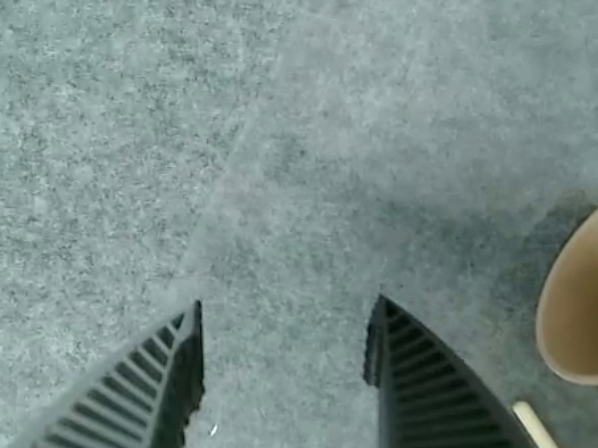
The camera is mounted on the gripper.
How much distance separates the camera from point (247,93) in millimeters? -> 230 millimetres
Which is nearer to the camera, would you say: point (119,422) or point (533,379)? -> point (119,422)
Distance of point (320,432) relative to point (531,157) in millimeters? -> 128 millimetres
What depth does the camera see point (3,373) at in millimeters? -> 223 millimetres
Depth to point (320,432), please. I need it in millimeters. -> 223 millimetres
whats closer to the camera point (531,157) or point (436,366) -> point (436,366)
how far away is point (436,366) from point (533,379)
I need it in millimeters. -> 132 millimetres
